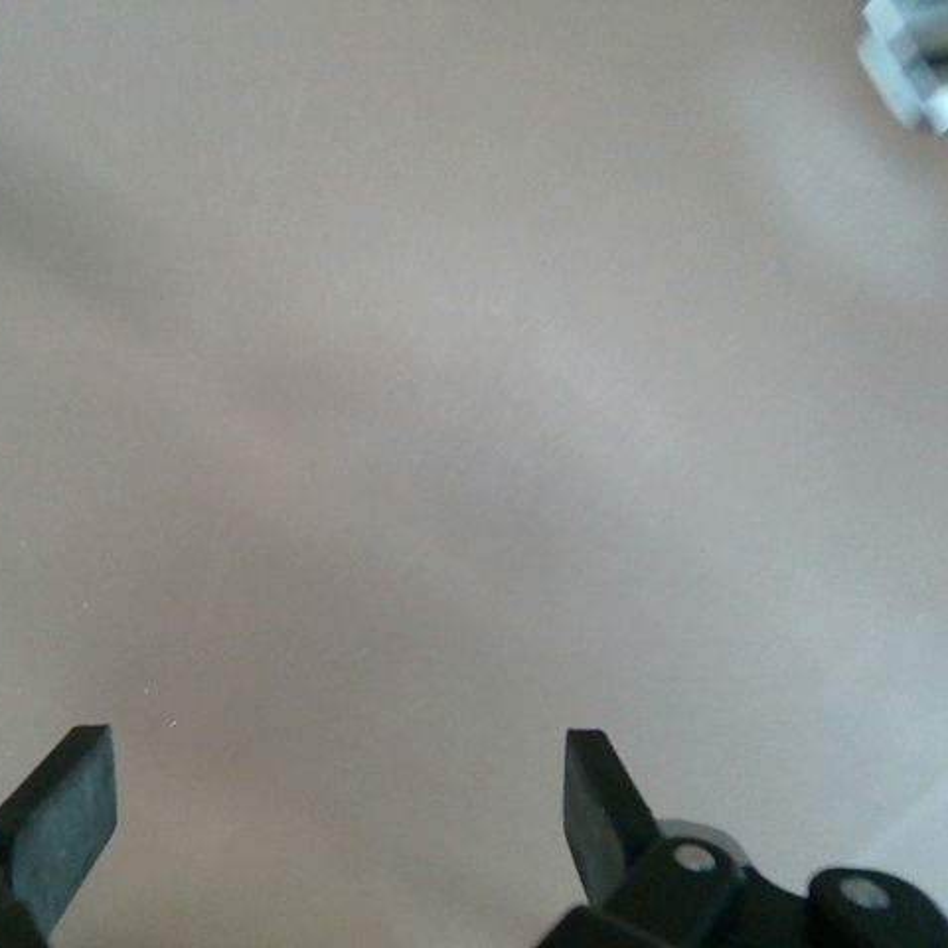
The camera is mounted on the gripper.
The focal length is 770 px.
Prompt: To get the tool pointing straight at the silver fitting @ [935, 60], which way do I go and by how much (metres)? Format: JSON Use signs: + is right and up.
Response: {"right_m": 0.259, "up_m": 0.237}

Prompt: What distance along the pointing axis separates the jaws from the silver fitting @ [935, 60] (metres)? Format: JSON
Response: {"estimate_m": 0.203}

